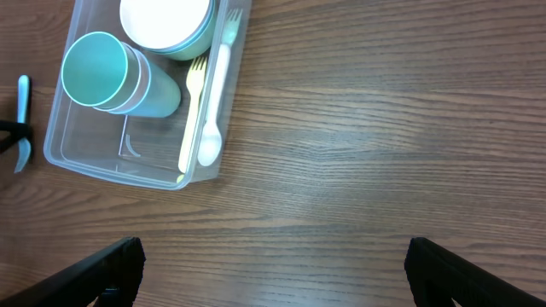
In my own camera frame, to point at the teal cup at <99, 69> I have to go up.
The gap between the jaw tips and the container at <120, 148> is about 37.2 cm.
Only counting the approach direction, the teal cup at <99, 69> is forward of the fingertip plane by 24.4 cm.
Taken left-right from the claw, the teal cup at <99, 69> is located 19.3 cm left.
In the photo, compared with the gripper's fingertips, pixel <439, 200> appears higher.
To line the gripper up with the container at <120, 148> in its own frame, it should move 21.7 cm left and 8.9 cm down.
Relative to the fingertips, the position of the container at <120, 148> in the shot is higher.
